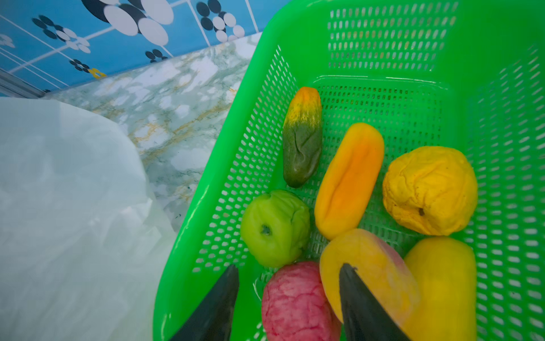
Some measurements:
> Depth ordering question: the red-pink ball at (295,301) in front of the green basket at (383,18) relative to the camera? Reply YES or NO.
YES
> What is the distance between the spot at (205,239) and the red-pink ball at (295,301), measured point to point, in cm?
roughly 9cm
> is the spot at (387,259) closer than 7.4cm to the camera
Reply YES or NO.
NO
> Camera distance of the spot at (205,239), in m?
roughly 0.17m
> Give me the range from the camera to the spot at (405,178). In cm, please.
roughly 16cm
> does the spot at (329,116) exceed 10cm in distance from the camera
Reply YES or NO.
YES
